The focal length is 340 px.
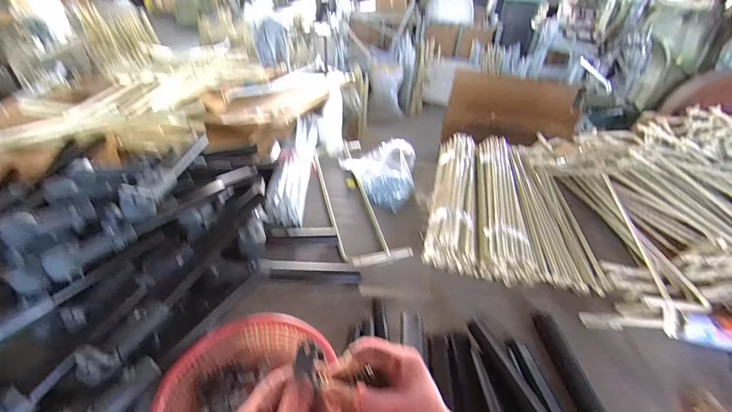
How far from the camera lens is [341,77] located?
6.706 feet

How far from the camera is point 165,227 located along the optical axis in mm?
859

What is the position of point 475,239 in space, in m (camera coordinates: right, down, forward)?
(0.306, 0.093, 0.958)

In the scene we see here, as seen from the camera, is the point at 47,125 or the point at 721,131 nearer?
the point at 47,125

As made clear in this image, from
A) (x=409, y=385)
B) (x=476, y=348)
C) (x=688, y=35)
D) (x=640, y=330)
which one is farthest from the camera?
(x=688, y=35)

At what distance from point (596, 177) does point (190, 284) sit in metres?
1.357

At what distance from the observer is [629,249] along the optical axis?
1025 millimetres

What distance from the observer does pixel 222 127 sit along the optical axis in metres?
1.339

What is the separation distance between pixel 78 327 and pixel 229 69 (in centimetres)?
137.3

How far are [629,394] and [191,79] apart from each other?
1.884 metres

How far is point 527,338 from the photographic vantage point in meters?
0.815

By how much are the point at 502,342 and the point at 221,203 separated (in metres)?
0.796

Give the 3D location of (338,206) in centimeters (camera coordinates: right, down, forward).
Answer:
(-9.3, 0.1, 116.4)

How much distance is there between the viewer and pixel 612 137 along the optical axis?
4.520 feet

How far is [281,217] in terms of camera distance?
105.4 cm

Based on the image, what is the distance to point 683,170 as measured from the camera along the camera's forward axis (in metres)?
1.220

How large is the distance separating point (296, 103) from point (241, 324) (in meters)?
1.147

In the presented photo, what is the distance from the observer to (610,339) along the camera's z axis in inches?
30.54

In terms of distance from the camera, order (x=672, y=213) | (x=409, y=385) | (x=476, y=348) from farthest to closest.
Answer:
(x=672, y=213) → (x=476, y=348) → (x=409, y=385)

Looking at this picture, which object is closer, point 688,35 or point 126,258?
point 126,258

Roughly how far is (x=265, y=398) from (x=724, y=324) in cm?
102.3

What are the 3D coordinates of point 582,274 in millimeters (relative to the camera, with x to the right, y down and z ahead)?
(569, 180, 902)

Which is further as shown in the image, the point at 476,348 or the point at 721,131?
the point at 721,131
